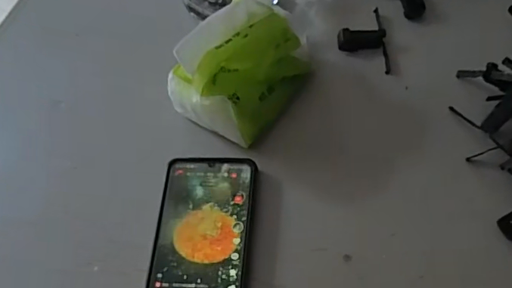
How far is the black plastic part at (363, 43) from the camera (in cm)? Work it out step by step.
Edges: (376, 6), (389, 74)
Actual size ~ 7.0 cm
Size in pixels = sqrt((389 - 376)**2 + (74 - 6)**2) = 69 px
Focal length ~ 460 px
Distance from the camera = focal length * actual size / size in pixels = 460 * 7.0 / 69 = 46.7 cm
